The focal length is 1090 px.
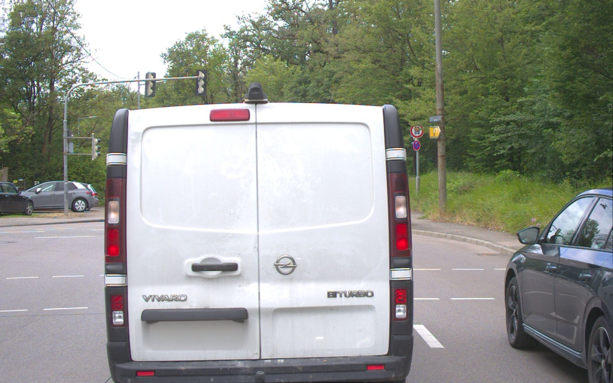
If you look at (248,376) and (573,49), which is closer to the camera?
(248,376)

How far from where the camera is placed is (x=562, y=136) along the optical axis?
35387 millimetres

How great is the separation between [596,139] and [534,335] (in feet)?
80.7

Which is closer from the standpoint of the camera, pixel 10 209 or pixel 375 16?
pixel 10 209

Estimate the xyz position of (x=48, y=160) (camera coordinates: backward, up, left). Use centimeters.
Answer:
(-6660, 166, 1557)

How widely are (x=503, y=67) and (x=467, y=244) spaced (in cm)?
1728

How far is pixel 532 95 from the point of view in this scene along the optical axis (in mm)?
38816

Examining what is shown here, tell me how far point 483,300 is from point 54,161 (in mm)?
53652

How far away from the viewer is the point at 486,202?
28.5 metres

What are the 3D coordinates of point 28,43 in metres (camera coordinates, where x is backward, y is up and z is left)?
(-62.75, 8.19, 15.84)

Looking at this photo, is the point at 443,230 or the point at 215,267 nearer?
the point at 215,267

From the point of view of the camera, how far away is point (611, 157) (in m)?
28.6

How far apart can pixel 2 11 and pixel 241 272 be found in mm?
62048

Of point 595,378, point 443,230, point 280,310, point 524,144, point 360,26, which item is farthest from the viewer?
point 360,26

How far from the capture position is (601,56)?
2962 centimetres

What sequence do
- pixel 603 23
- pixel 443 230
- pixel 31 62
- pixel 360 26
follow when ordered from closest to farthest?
pixel 443 230 → pixel 603 23 → pixel 31 62 → pixel 360 26

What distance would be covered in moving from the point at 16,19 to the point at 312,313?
64790mm

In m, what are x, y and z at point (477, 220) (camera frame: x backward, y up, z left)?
(-29.58, -0.88, -4.68)

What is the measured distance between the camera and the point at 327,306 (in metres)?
6.11

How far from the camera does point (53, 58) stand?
62934 millimetres

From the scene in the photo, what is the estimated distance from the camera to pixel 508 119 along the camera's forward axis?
121 feet

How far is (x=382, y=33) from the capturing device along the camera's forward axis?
210 feet

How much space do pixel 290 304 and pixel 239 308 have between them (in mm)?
279
